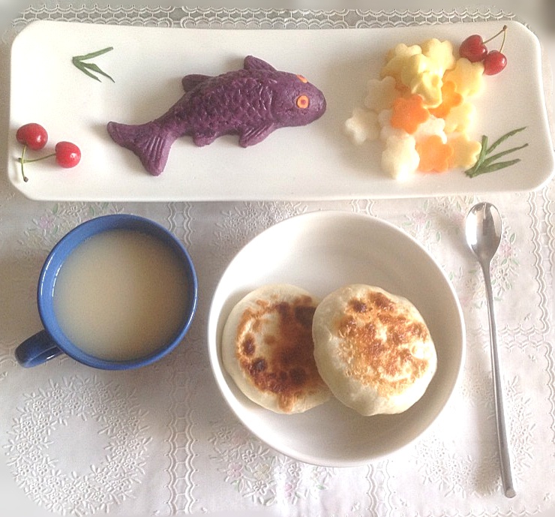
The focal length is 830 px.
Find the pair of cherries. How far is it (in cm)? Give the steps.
Location: (39, 142)
Opposite edges: (16, 135), (79, 160)
Span in pixels = √((79 − 16)² + (160 − 135)²) = 68 px
True span ≈ 4.5 cm
Depth = focal length × true span ÷ span in pixels = 830 × 4.5 ÷ 68 = 54.9 cm
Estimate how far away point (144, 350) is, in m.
0.53
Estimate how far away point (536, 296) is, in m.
0.58
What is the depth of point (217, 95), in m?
0.57
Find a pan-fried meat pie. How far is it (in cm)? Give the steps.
Location: (373, 350)
Opposite edges: (332, 293), (413, 404)
Span in pixels = √((413 − 332)² + (404 − 293)²) = 137 px
True span ≈ 8.4 cm
Depth = focal length × true span ÷ span in pixels = 830 × 8.4 ÷ 137 = 50.9 cm
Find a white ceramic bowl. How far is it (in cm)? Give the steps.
Location: (323, 272)
Opposite edges: (330, 211), (355, 464)
Span in pixels = √((355 − 330)² + (464 − 211)²) = 254 px
True span ≈ 16.5 cm
Depth = focal length × true span ÷ span in pixels = 830 × 16.5 ÷ 254 = 53.9 cm
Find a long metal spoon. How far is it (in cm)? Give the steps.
Location: (484, 252)
Opposite edges: (481, 202), (508, 495)
Span in pixels = √((508 − 481)² + (495 − 202)²) = 294 px
True span ≈ 20.6 cm
Depth = focal length × true span ÷ span in pixels = 830 × 20.6 ÷ 294 = 58.2 cm
